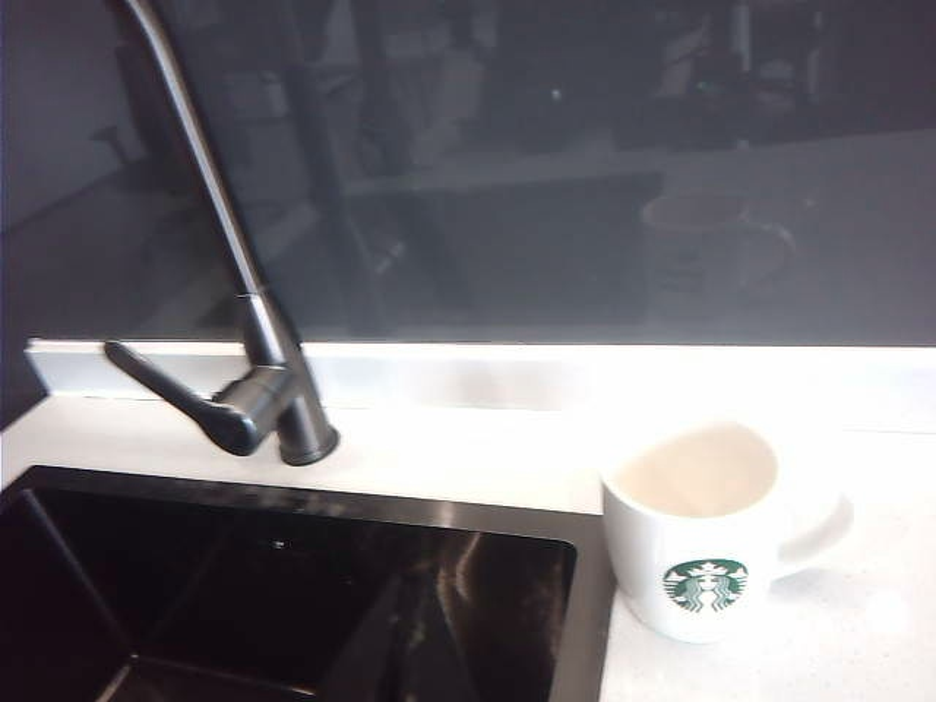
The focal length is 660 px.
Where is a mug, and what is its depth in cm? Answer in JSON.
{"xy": [683, 534], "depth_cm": 29.7}
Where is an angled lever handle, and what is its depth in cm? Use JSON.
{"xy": [244, 410], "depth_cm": 43.8}
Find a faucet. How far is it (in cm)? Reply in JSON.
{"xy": [274, 395], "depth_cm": 46.4}
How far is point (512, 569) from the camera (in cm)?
42.7
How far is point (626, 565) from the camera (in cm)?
33.2
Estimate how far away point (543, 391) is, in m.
0.513
